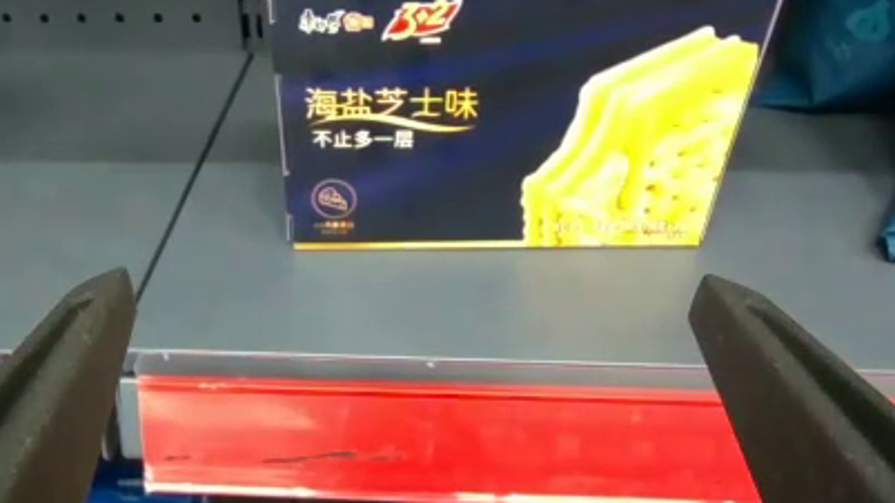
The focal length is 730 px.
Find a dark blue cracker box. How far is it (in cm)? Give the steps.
Pixel: (515, 74)
Edge pixels: (277, 95), (749, 91)
Span in pixels = √((749 - 277)² + (95 - 91)²) = 472 px
Physical span ≈ 17.1 cm
Distance from the camera = focal length × physical span / span in pixels = 730 × 17.1 / 472 = 26.4 cm
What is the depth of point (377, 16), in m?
0.25
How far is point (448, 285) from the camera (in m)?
0.28
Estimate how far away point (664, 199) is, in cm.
28.5
